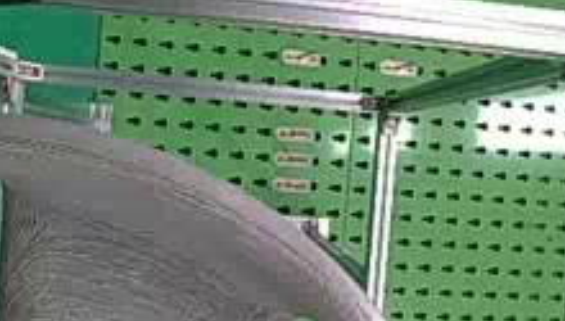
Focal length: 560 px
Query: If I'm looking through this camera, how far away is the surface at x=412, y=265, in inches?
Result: 44.5
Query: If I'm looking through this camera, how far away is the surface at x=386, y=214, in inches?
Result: 25.8
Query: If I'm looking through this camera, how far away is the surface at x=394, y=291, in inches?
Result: 44.4
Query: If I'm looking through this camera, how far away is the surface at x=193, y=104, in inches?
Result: 42.2
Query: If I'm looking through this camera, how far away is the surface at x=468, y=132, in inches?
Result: 45.0
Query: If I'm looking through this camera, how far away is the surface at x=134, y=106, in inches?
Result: 41.6
